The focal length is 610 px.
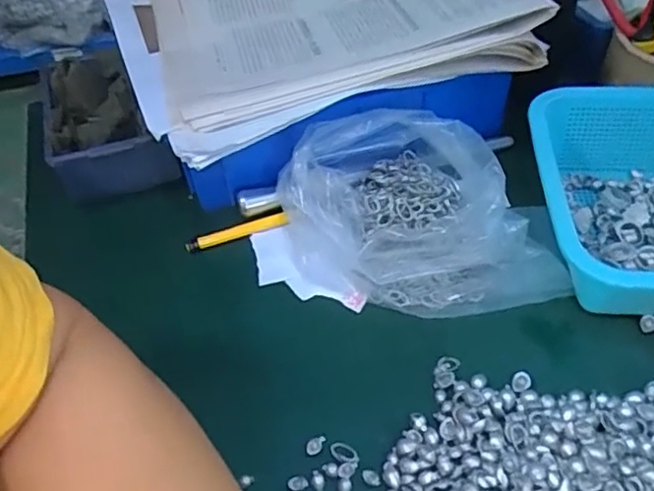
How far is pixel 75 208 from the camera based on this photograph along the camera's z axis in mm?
515

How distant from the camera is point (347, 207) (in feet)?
1.430

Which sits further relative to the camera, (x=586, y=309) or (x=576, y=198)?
(x=576, y=198)

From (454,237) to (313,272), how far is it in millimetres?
105

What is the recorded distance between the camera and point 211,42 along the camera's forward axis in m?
0.498

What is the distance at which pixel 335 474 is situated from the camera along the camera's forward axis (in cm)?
34.9

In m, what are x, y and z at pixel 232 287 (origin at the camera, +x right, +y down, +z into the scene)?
(-0.070, 0.031, 0.464)

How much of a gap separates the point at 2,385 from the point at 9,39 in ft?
8.242

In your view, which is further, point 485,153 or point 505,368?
point 485,153

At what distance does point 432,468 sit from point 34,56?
2411 millimetres

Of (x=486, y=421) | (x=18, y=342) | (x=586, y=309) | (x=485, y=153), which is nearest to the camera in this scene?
(x=18, y=342)

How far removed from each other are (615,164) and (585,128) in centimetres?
4.3

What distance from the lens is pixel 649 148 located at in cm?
46.3

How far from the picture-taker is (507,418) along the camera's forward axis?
1.174ft

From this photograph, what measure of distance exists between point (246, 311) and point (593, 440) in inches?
9.46

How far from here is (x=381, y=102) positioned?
44.1 centimetres

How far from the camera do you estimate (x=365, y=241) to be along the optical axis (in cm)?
42.7

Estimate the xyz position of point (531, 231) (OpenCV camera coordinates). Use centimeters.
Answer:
(14.9, -1.0, 43.6)

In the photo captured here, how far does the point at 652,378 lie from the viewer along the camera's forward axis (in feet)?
1.221

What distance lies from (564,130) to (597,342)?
0.543ft

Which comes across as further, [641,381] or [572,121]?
[572,121]

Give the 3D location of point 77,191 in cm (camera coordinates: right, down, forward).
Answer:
(-20.1, -4.4, 50.4)

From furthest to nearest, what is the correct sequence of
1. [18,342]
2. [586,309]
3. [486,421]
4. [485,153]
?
[485,153] → [586,309] → [486,421] → [18,342]
